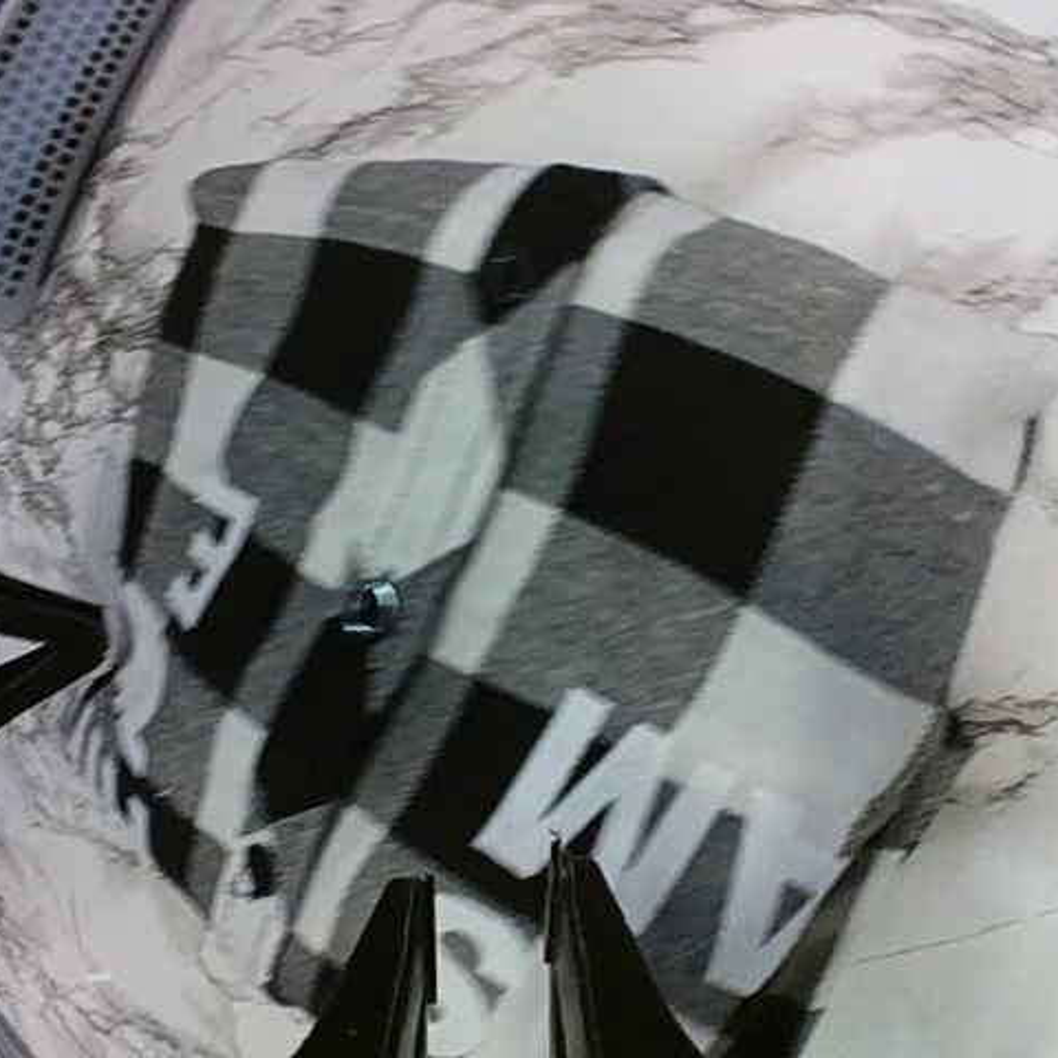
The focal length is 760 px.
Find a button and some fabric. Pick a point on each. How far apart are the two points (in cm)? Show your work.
Button: at (371, 618), depth ≈ 15.1 cm
Fabric: at (673, 472), depth ≈ 12.4 cm
Offset in the image plane ≈ 6.0 cm
Depth offset = 15.1 - 12.4 = 2.7 cm
Total distance = √(offset in the image plane² + depth offset²) = √(6.0² + 2.7²) = 6.6 cm
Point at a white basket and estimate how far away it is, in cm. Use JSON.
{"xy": [3, 170], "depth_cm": 32.6}
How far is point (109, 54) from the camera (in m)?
0.353
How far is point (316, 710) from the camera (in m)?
0.154
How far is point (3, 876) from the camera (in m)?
0.329
